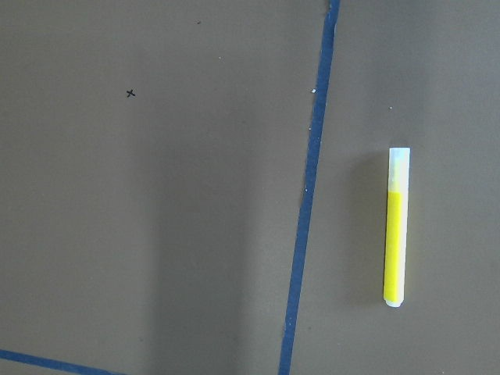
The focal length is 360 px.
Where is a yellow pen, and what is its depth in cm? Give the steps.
Location: (398, 154)
Edges: (393, 306), (399, 148)
Span in pixels = √((399 - 393)² + (306 - 148)²) = 158 px
Physical span ≈ 13.1 cm
Distance = focal length × physical span / span in pixels = 360 × 13.1 / 158 = 29.8 cm
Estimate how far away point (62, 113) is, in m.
0.327
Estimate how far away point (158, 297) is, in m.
0.335
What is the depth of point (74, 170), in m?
0.332
